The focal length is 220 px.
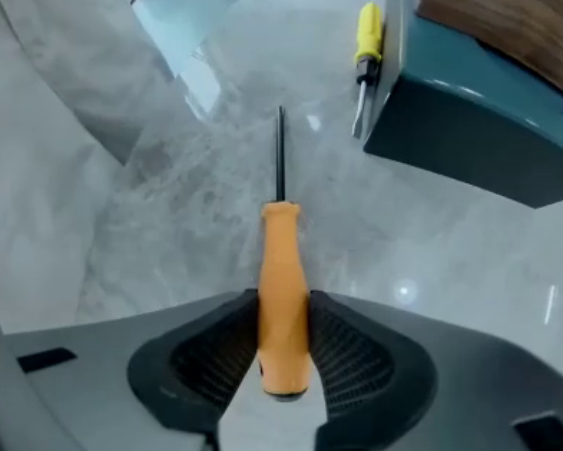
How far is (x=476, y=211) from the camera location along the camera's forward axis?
0.112 metres

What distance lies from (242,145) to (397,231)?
11.4 centimetres

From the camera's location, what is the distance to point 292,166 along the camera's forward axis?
0.133 meters

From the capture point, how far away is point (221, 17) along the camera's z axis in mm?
159

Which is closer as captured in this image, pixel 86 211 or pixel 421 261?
pixel 421 261

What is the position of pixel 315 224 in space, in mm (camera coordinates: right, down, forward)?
(20, -1, 127)

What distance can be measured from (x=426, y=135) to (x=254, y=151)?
0.103 meters

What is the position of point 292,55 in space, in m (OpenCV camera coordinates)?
(0.009, -0.139, 0.143)

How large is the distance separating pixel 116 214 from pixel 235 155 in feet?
0.347

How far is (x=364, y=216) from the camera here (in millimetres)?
126

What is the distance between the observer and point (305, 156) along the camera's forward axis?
0.436 feet

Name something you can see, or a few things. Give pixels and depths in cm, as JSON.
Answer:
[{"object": "yellow-handled screwdriver", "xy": [366, 45], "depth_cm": 11.8}, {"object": "orange-handled screwdriver", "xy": [284, 299], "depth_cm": 11.4}]

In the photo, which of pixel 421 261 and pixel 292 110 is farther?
pixel 292 110

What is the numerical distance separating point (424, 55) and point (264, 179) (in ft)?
0.356

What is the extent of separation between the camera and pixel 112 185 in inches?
5.80

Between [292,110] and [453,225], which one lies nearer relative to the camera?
[453,225]

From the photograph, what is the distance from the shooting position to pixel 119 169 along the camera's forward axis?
5.81 inches

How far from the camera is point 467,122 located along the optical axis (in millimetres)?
68
